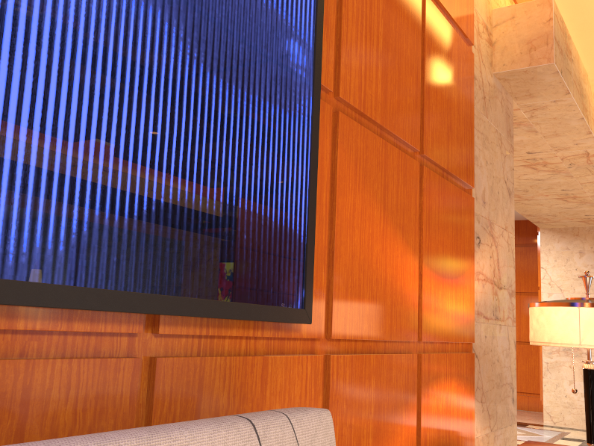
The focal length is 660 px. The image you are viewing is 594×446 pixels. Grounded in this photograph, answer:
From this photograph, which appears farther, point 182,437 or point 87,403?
point 87,403

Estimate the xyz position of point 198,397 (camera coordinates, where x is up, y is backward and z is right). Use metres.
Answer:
(-0.40, -1.53, -0.23)

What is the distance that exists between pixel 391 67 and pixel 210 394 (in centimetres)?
158

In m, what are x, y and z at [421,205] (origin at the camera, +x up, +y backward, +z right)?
(0.07, -2.87, 0.54)

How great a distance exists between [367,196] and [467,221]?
3.92 feet

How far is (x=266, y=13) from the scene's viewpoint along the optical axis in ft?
5.76

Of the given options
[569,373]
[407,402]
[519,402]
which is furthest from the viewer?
[519,402]

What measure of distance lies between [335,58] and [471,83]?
5.10ft

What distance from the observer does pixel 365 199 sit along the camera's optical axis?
2.36m

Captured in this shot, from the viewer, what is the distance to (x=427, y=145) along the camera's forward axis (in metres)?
2.95

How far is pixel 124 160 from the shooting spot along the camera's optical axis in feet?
4.21

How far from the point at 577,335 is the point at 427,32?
1.44 meters

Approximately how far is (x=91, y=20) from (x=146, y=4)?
0.17 metres

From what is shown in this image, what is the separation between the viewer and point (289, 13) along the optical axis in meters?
1.86

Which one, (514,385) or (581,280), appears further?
(581,280)

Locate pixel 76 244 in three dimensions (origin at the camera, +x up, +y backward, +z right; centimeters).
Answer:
(-4, -117, -40)

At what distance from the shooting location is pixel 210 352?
1.61 metres

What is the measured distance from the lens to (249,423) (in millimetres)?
1292

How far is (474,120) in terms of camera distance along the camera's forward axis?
3.77 m

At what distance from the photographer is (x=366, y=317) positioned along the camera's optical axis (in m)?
2.32

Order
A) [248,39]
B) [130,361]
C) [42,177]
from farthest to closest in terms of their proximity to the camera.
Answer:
[248,39] > [130,361] > [42,177]

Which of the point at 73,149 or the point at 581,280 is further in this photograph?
the point at 581,280

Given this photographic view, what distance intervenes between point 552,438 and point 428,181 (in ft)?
20.3
